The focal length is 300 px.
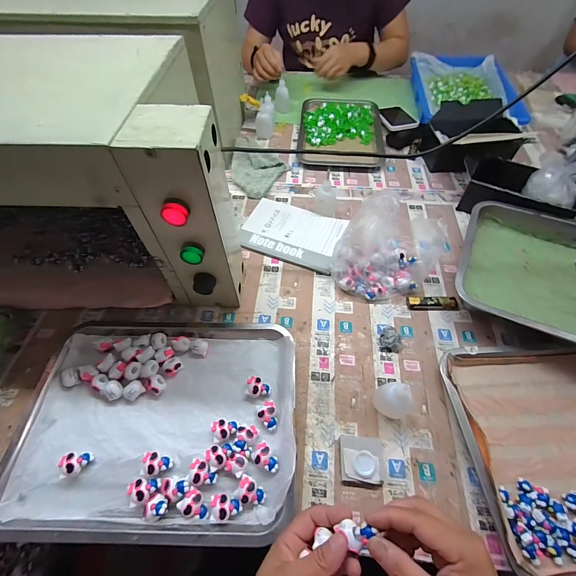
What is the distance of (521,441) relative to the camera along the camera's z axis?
15.04 inches

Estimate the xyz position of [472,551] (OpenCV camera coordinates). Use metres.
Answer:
(0.142, 0.202, 0.229)

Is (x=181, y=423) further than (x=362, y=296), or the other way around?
(x=362, y=296)

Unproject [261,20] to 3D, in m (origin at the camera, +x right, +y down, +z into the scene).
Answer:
(-0.084, -0.836, 0.931)

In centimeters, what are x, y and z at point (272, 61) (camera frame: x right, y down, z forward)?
(-3.9, -58.4, 76.7)

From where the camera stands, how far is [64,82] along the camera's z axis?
0.35m

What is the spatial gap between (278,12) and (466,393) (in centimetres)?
115.2

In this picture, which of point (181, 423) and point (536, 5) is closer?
point (181, 423)

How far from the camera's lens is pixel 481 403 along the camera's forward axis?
1.337ft

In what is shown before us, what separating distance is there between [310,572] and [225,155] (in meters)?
0.72

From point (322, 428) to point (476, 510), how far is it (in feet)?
0.64

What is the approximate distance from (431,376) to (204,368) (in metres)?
0.33

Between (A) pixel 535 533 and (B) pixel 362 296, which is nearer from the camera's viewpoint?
(A) pixel 535 533

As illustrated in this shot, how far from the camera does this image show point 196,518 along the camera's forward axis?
33.0 cm

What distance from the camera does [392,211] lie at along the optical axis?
0.49 meters

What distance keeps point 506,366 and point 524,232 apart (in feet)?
0.90

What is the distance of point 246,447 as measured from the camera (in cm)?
36.5

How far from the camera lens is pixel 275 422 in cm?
38.4

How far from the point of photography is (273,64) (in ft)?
2.52

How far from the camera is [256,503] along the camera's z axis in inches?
13.33

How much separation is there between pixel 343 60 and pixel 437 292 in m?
0.72

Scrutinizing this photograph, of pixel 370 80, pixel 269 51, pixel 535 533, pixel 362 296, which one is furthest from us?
pixel 370 80

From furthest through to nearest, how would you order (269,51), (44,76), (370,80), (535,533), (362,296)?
(370,80) → (269,51) → (362,296) → (44,76) → (535,533)
